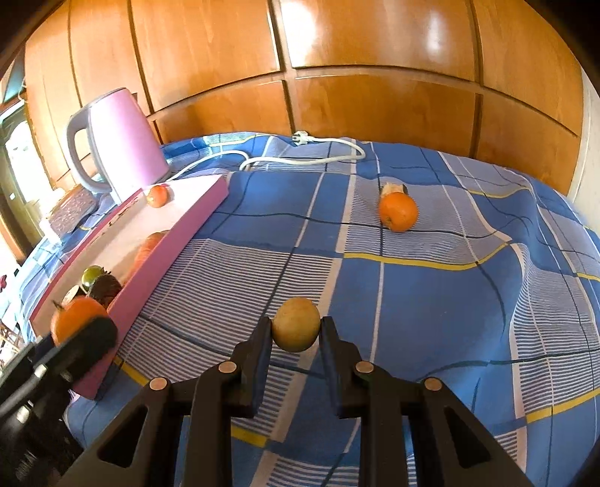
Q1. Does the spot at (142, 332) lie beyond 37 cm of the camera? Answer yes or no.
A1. no

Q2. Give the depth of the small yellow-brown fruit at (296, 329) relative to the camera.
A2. Approximately 10.9 cm.

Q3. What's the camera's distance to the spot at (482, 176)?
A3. The depth is 27.6 cm.

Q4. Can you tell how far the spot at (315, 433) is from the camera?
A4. It's about 9.6 cm away.

